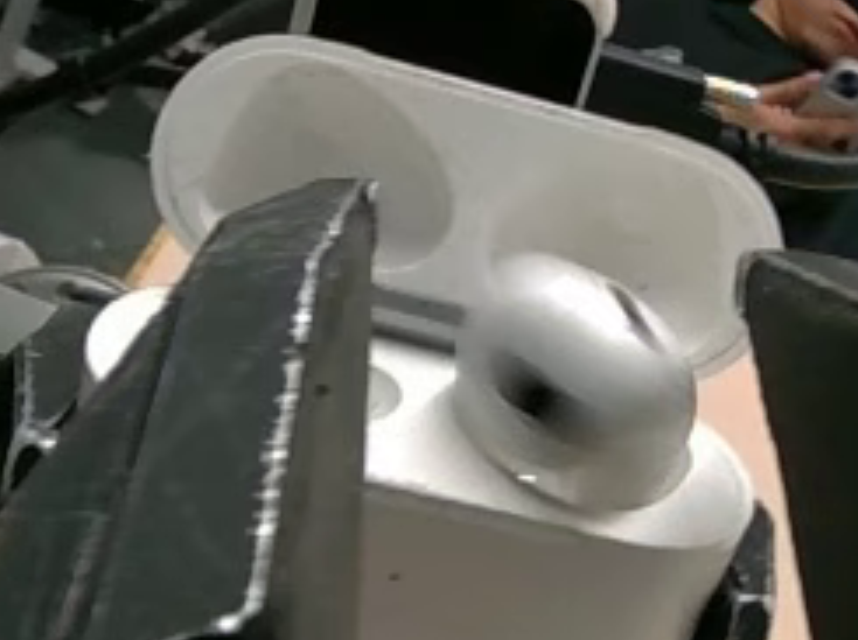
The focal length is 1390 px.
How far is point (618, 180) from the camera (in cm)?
16.7
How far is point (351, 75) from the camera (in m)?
0.170
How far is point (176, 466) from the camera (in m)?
0.063
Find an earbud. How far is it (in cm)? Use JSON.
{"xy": [569, 375], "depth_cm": 13.0}
